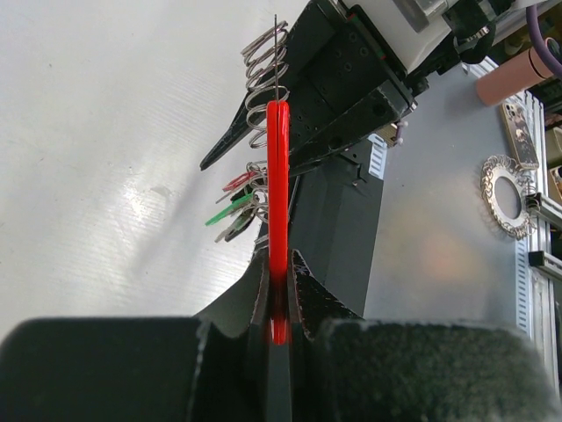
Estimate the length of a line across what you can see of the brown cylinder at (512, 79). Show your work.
Physical size: about 6.1 cm
Edge pixels: (504, 63), (519, 91)
Size in the image = sqrt((519 - 504)^2 + (91 - 63)^2) = 32 px
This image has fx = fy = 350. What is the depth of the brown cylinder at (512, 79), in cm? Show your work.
Distance = focal length * physical size / size in the image = 350 * 6.1 / 32 = 66.7 cm
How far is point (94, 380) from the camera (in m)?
0.030
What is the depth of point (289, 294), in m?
0.095
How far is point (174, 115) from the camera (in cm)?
38.3
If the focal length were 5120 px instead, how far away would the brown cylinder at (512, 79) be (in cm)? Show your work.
Distance = focal length * physical size / size in the image = 5120 * 6.1 / 32 = 976.0 cm
